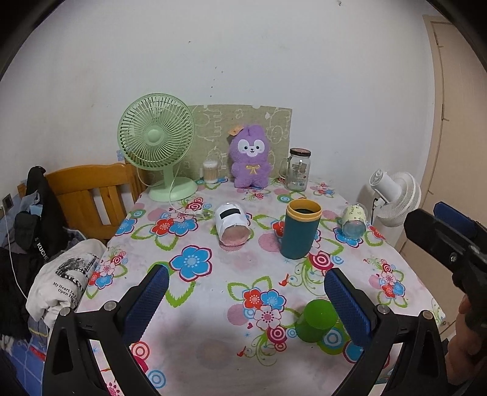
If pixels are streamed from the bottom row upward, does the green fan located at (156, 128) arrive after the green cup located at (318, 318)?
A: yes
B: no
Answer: A
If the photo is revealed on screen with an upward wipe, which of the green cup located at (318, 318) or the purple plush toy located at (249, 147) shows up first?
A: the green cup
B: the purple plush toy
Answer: A
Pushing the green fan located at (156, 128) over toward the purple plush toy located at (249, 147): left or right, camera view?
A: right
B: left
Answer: A
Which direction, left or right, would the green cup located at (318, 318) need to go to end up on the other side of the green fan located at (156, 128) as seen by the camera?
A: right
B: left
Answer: B
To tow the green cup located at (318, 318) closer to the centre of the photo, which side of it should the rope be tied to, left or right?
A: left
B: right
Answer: A
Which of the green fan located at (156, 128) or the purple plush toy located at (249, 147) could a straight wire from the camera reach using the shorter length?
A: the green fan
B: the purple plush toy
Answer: A
